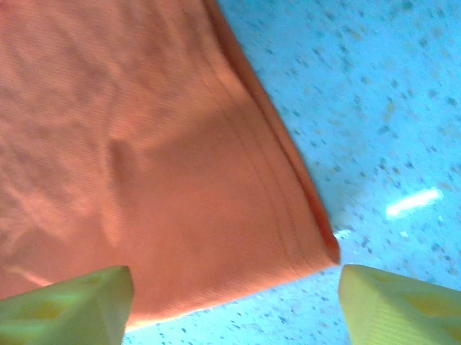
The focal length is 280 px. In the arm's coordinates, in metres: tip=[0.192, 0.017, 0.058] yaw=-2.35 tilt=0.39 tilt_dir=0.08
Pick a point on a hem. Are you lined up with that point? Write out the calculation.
Hem: pixel (285, 183)
Spot straight below the gripper: (261, 231)
Gap right in the image ≈ 0.010 m
Gap up in the image ≈ 0.023 m
Image right, in the arm's axes = (cos(yaw), sin(yaw)) = (cos(-2.35), sin(-2.35)) = (-0.703, -0.711)
Image up, in the arm's axes = (-sin(yaw), cos(yaw)) = (0.711, -0.703)
Move = gap right × image right + gap up × image up = 0.010 × (-0.703, -0.711) + 0.023 × (0.711, -0.703) = (0.009, -0.023) m
Target = tip + move = (0.192, 0.017) + (0.009, -0.023) = (0.201, -0.006) m
Length of the move = √(0.009² + (-0.023)²) = 0.025 m
Lined up (within 0.02 m)? 0.025 ≥ 0.02, so no
